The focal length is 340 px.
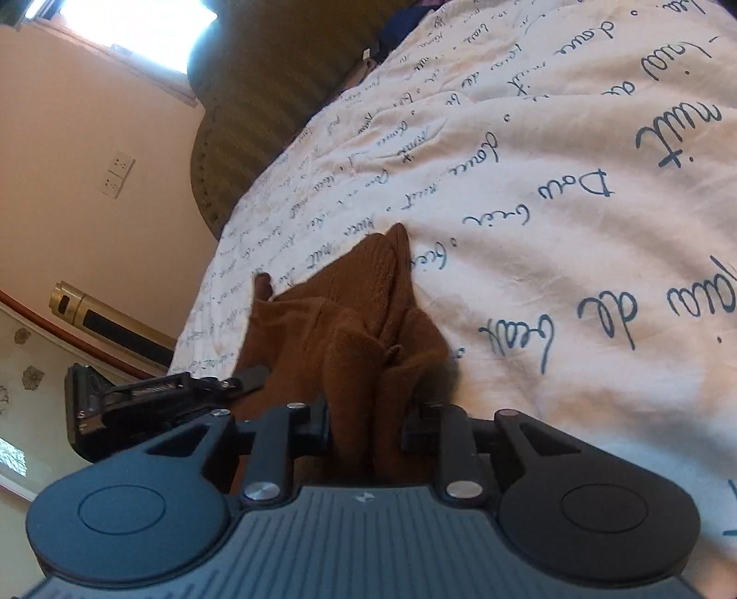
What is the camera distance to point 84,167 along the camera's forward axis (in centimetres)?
88.7

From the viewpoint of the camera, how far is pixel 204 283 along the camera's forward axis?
708mm

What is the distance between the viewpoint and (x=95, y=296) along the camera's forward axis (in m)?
1.073

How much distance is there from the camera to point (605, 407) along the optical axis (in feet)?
0.246

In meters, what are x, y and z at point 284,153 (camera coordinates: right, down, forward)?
(-0.156, -0.304, 0.611)

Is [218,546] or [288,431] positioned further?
[288,431]

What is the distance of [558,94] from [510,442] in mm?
161

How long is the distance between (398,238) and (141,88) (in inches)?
51.35

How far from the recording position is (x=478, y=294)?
139 millimetres

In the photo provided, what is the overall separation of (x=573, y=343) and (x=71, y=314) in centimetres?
136.7

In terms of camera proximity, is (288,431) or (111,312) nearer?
(288,431)

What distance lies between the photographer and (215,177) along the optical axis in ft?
3.474

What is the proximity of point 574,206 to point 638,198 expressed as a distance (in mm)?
28

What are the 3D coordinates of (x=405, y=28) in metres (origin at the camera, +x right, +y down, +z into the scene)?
(0.107, -0.735, 0.672)

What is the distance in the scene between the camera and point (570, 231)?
10.7 cm

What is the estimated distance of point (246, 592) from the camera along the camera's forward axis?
0.033 m

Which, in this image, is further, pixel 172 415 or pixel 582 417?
pixel 172 415
